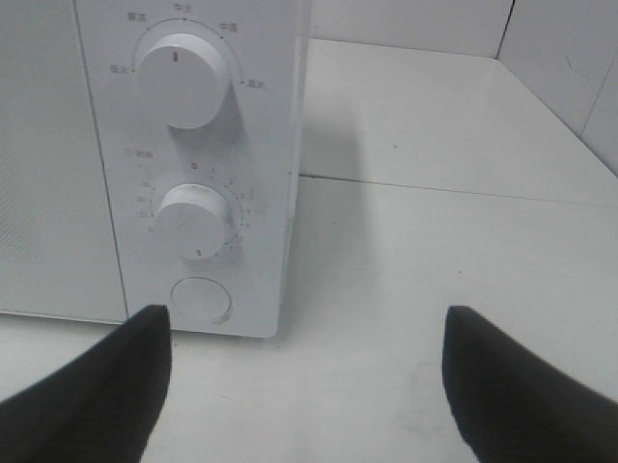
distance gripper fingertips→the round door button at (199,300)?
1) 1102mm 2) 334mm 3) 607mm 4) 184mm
4) 184mm
